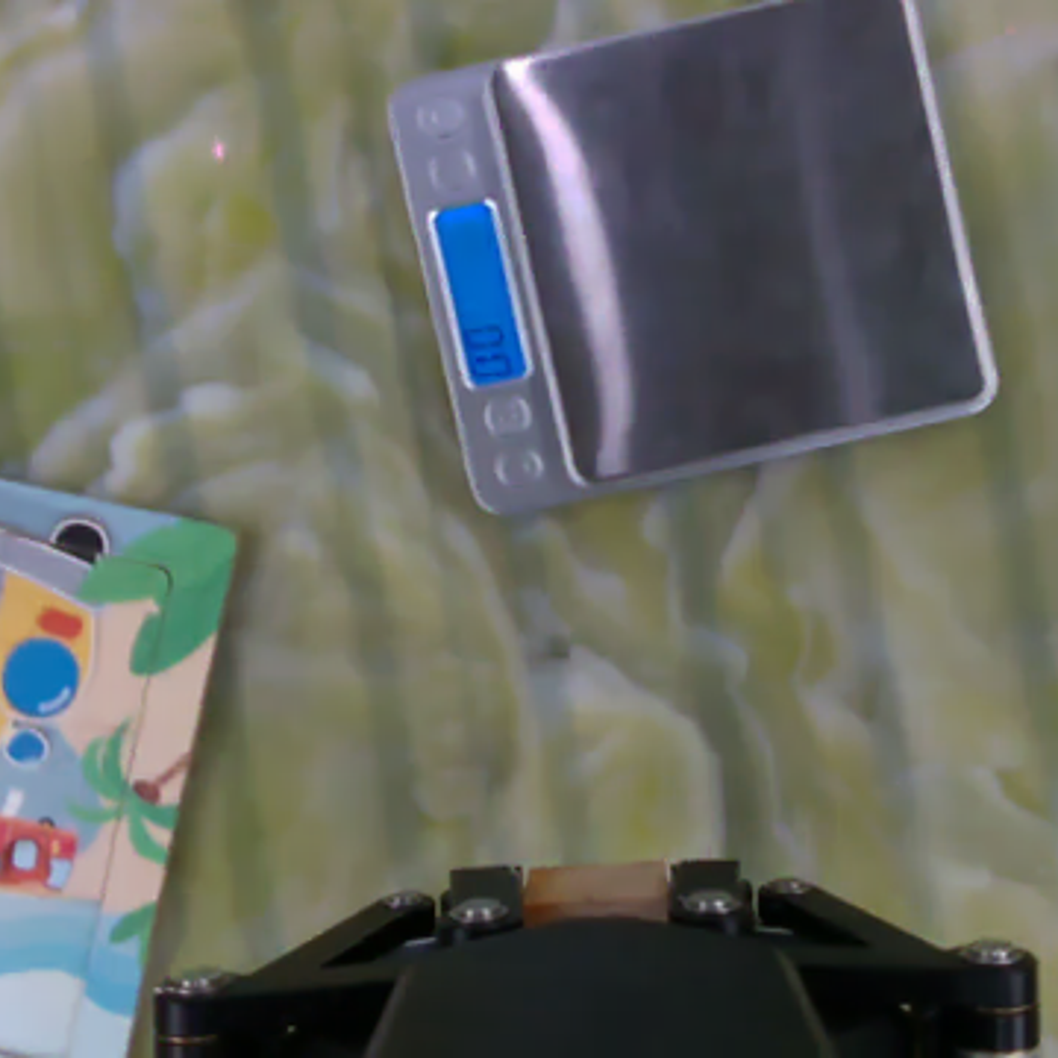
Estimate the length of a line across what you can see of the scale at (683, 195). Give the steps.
Actual size ≈ 12.7 cm
Edges: (433, 304), (953, 190)
Apparent size = sqrt((953 - 433)^2 + (304 - 190)^2) = 532 px
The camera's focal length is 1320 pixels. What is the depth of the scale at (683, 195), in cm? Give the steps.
Depth = focal length * actual size / apparent size = 1320 * 12.7 / 532 = 31.5 cm
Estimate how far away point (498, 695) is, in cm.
33.1
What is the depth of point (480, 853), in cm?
33.1
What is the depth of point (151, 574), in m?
0.326
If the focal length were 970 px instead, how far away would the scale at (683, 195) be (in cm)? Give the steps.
Depth = focal length * actual size / apparent size = 970 * 12.7 / 532 = 23.2 cm
